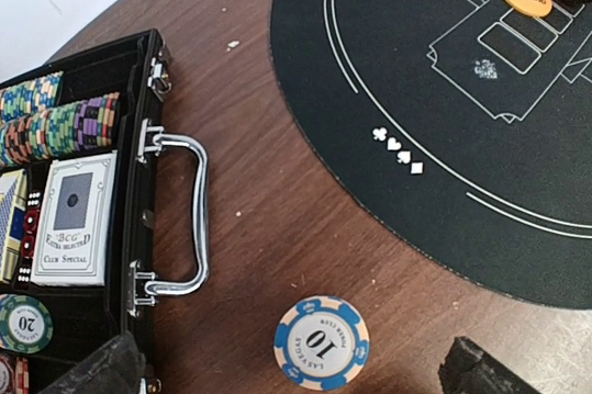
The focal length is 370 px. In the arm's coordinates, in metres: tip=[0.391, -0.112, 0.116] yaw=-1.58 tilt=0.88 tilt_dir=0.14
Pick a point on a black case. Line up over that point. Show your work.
Black case: at (130, 286)
Where the gripper would land: (314, 354)
Error right in the image: about -0.103 m
Error up in the image: about 0.030 m
Image right, in the arm's axes = (cos(yaw), sin(yaw)) = (cos(-1.58), sin(-1.58)) = (-0.009, -1.000)
Image up, in the arm's axes = (-sin(yaw), cos(yaw)) = (1.000, -0.009)
Move = error right * image right + error up * image up = -0.103 * (-0.009, -1.000) + 0.030 * (1.000, -0.009) = (0.031, 0.103) m
Goal = tip + move = (0.391, -0.112) + (0.031, 0.103) = (0.422, -0.009) m
Distance to move = sqrt(0.031^2 + 0.103^2) = 0.108 m
Lined up before moving (within 0.02 m)? 0.108 >= 0.02, so no
